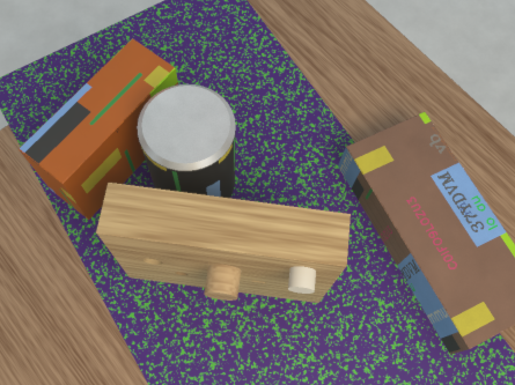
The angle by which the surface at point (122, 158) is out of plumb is 0 deg.
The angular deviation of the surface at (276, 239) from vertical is 90 deg.
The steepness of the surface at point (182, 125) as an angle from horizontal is 0 deg.
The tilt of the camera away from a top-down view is 23 deg.
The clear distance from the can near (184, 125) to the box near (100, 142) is 1.4 cm.
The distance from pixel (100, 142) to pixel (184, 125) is 7.3 cm.
